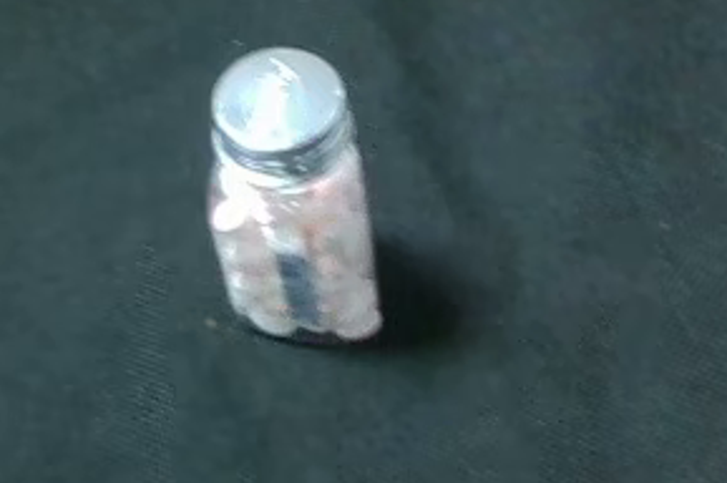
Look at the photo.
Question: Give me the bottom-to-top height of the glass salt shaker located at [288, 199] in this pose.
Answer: 8.3 cm

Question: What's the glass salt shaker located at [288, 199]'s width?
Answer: 4.0 cm

